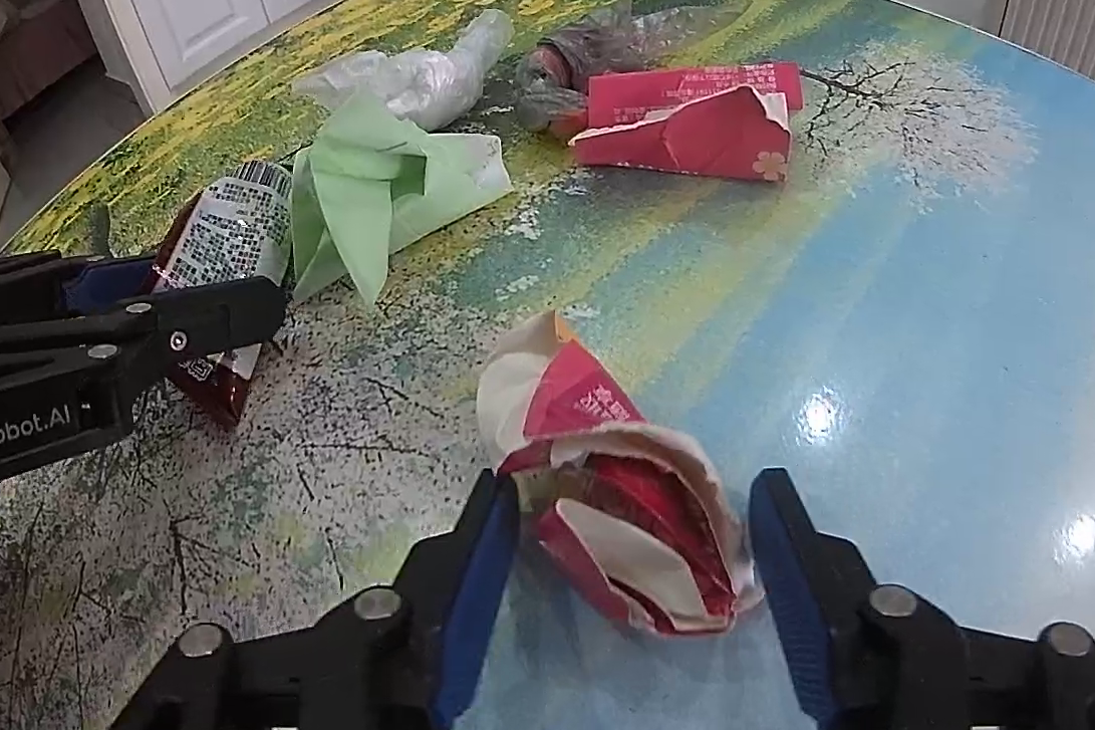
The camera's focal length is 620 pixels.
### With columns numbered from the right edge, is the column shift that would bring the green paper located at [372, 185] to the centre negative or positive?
Negative.

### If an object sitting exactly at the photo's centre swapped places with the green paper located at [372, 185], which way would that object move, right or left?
Left.

